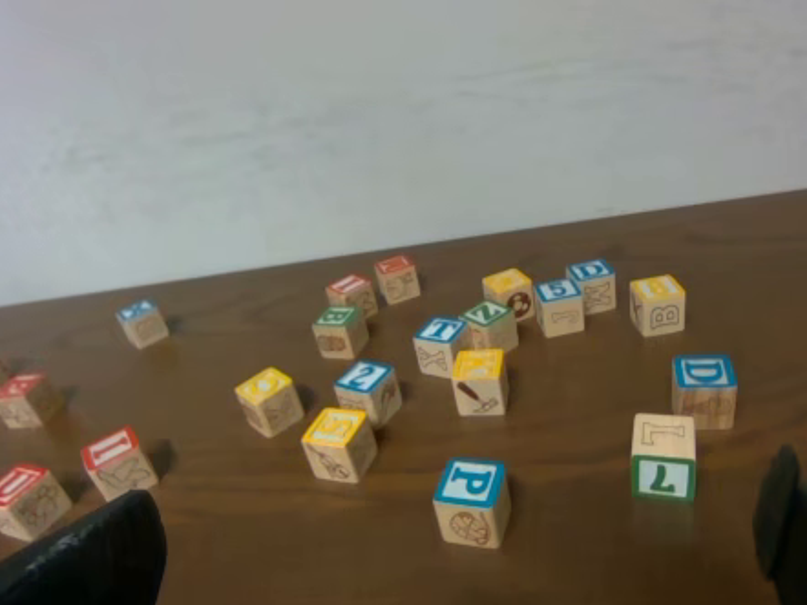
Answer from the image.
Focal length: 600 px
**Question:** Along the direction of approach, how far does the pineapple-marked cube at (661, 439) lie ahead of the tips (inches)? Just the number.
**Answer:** 6.8

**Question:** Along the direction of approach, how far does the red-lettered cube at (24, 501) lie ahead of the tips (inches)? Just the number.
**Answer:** 7.6

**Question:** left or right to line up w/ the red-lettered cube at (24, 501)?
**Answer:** left

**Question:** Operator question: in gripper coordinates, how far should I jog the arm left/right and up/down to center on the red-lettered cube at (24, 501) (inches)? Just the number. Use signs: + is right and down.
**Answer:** [-9.8, 6.3]

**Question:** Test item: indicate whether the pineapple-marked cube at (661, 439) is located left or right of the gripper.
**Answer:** right

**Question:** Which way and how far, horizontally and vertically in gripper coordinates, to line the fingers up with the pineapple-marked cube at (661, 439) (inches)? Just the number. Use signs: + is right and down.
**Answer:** [4.0, 4.0]

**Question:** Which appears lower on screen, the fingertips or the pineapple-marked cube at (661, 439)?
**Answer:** the fingertips

